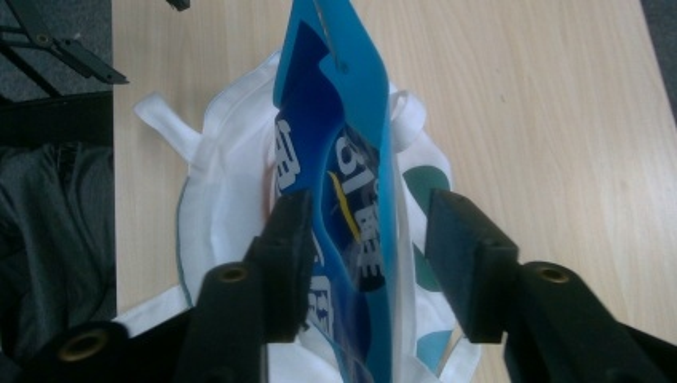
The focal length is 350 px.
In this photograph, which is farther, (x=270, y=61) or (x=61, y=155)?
(x=61, y=155)

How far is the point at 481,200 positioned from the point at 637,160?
188mm

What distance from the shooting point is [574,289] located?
64 millimetres

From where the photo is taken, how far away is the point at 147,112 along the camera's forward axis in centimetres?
26.7

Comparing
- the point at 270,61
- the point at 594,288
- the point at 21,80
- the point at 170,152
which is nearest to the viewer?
the point at 270,61

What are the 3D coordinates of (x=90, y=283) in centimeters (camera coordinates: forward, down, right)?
(37.4, 10.0, -26.9)

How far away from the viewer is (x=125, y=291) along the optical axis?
0.298 meters

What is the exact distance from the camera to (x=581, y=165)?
1.194ft

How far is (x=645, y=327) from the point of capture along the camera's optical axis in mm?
346

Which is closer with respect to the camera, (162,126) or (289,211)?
(289,211)

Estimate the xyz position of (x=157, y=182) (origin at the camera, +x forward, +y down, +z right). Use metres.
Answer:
(0.314, -0.008, -0.164)

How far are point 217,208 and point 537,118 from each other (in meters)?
0.333

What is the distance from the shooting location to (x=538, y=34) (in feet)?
1.246

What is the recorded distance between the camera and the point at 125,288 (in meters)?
0.298

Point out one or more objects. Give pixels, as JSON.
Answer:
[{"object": "pouch", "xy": [352, 160]}]

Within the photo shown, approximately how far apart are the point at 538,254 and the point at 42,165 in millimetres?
518

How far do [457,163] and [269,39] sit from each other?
0.226 m

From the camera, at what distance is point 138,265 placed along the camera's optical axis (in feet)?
0.992
